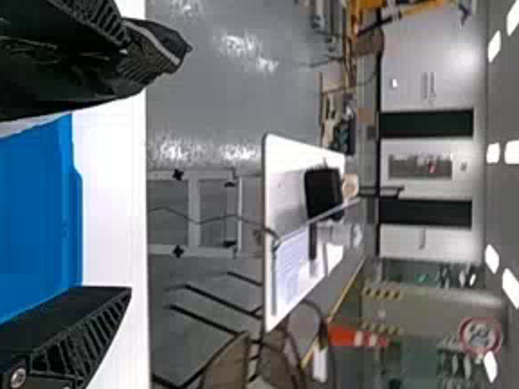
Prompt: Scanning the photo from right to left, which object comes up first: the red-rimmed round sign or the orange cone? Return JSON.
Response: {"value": "the red-rimmed round sign"}

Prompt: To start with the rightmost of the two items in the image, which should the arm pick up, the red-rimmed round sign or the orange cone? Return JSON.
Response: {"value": "the red-rimmed round sign"}

